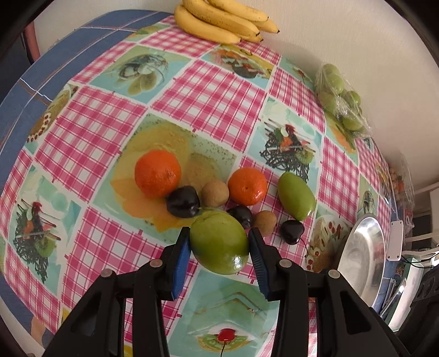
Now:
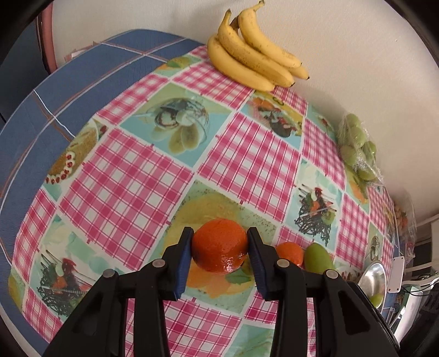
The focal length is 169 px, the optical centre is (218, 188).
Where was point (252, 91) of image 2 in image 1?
[217, 45]
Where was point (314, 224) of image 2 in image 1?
[287, 160]
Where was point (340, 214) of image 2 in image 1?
[321, 156]
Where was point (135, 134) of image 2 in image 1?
[100, 87]
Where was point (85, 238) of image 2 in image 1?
[51, 178]
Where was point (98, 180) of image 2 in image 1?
[66, 128]
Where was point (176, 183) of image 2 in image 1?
[130, 117]
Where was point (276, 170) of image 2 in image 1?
[236, 104]
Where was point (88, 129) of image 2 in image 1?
[63, 92]
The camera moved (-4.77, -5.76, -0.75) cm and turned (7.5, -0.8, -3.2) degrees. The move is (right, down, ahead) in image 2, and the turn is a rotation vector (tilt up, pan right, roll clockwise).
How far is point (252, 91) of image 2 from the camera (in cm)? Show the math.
Same point in image 1: (217, 45)
Lens distortion: too large to triangulate
Depth ≈ 28.2 cm
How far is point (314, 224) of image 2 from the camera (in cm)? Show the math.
Same point in image 1: (287, 160)
Lens distortion: too large to triangulate
Depth ≈ 21.6 cm
